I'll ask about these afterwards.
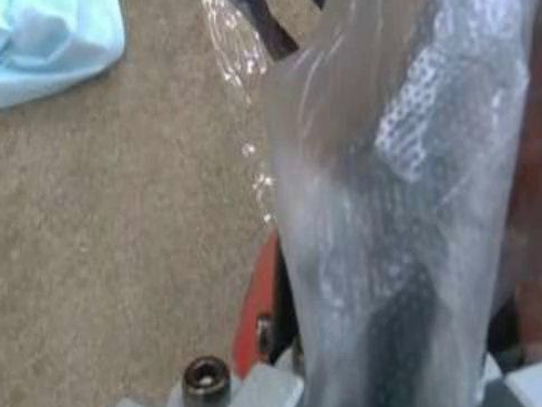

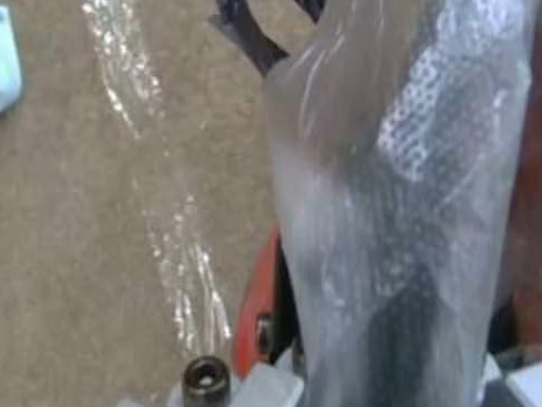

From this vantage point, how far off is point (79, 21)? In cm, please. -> About 47.5 centimeters from the camera.
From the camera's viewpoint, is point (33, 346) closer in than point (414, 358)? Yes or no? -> no
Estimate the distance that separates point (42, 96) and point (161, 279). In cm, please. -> 15.0 centimeters or so.
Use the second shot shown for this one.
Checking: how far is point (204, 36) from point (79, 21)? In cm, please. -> About 10.6 centimeters, straight-line.
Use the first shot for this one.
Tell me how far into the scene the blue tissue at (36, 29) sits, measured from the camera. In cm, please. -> Its depth is about 37.3 centimeters.
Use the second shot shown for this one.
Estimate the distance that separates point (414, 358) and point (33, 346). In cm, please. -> Approximately 37.6 centimeters.
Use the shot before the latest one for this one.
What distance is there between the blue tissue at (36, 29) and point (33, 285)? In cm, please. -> They're about 12.8 centimeters apart.
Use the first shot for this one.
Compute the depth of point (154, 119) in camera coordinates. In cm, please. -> Roughly 40.2 centimeters.
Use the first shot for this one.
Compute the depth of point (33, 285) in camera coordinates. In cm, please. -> Roughly 36.7 centimeters.
